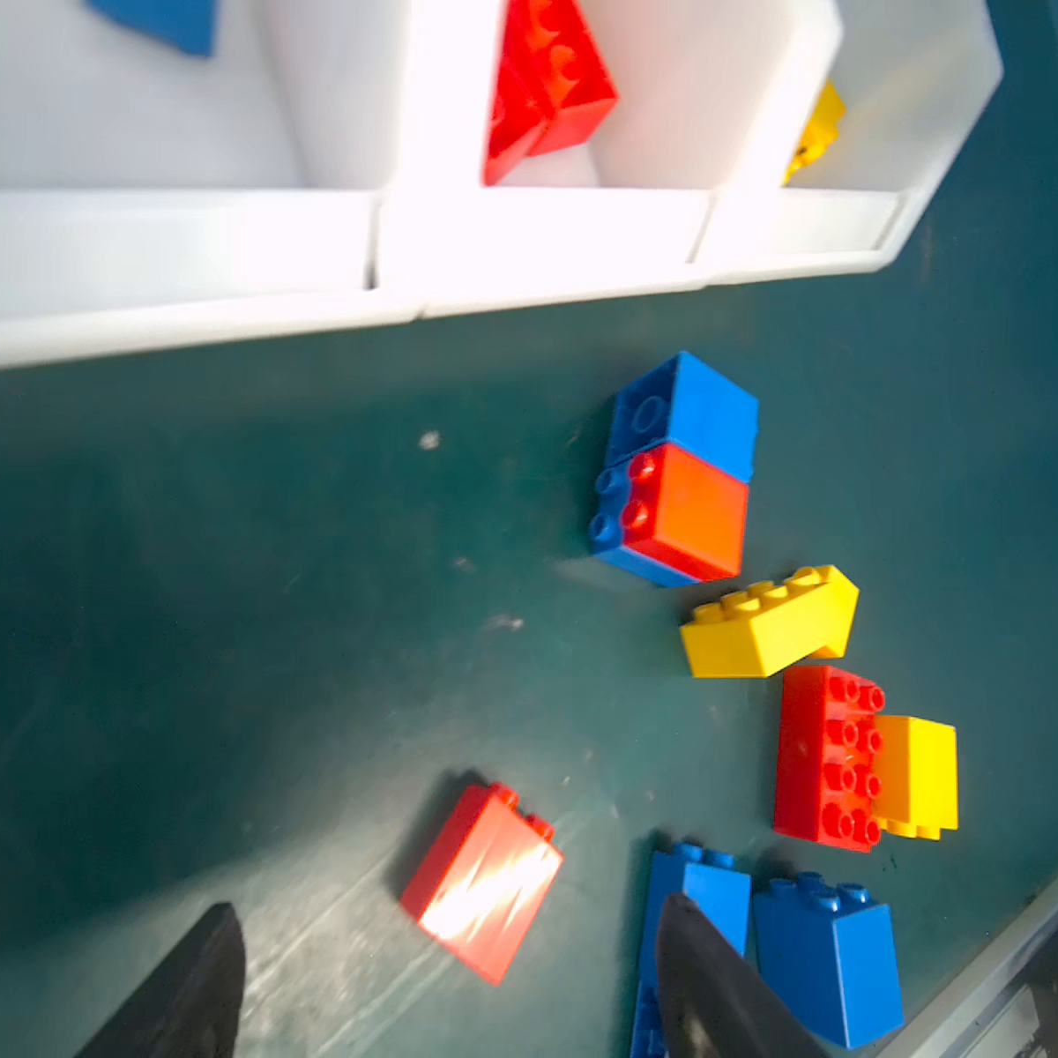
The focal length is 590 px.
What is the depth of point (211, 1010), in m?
0.078
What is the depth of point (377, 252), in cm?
14.5
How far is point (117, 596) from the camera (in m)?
0.149
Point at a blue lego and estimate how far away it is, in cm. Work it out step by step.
Location: (685, 406)
Endpoints: (616, 405), (757, 422)
Size in pixels = sqrt((757 - 616)**2 + (422 - 405)**2) = 142 px
Actual size ~ 4.9 cm
Distance from the camera = focal length * actual size / size in pixels = 590 * 4.9 / 142 = 20.4 cm
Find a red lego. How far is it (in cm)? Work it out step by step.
Location: (480, 887)
Endpoints: (433, 846), (538, 908)
Size in pixels = sqrt((538 - 433)**2 + (908 - 846)**2) = 122 px
Actual size ~ 3.5 cm
Distance from the camera = focal length * actual size / size in pixels = 590 * 3.5 / 122 = 16.9 cm
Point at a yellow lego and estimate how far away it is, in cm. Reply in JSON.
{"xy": [768, 626], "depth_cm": 20.4}
